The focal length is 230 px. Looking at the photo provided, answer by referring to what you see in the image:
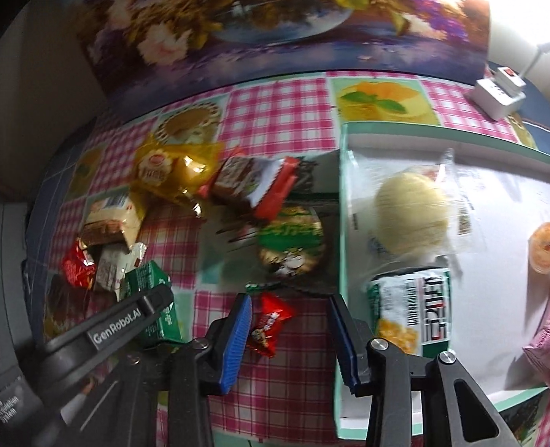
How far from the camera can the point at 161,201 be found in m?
0.230

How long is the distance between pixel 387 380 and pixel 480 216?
0.176 meters

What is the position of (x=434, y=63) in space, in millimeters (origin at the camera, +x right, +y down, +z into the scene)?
(199, -212, 193)

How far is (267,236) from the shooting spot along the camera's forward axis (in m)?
0.163

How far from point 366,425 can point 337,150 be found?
225 mm

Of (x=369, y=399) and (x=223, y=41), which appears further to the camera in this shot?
(x=223, y=41)

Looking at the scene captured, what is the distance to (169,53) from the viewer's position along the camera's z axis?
0.764 feet

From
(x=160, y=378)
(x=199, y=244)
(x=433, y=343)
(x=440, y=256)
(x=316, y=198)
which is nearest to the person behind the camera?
(x=160, y=378)

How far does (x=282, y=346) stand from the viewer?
15.1 centimetres

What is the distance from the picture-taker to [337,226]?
16.0 cm

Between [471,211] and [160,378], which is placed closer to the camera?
[160,378]

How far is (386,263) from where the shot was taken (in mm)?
134

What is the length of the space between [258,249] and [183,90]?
278 millimetres

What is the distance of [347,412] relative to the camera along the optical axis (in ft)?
0.390

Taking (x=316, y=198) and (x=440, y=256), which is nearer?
(x=440, y=256)

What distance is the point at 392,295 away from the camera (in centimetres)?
12.0

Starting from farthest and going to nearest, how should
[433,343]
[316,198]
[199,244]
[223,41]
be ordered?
[223,41] → [199,244] → [316,198] → [433,343]

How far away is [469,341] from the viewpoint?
111 millimetres

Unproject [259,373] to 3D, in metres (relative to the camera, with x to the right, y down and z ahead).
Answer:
(-0.012, 0.111, 0.147)

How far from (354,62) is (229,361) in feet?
1.039

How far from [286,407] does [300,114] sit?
10.50 inches

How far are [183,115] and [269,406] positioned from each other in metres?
0.340

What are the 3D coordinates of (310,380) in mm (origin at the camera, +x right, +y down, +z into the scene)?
(24, 111, 137)
